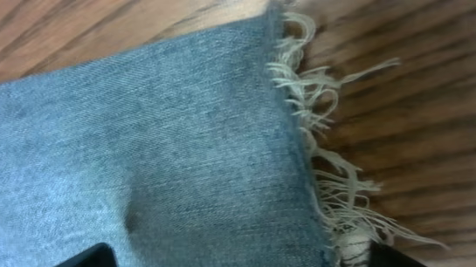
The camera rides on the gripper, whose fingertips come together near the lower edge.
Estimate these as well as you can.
Query: The grey cloth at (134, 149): left or right of the hand?
Result: Left
Query: How much does the wrist need to advance for the fingertips to be even with the grey cloth? In mm, please.
Result: About 16 mm
Query: Based on the hand-eye camera, up or down to aim at the grey cloth?
Result: Up
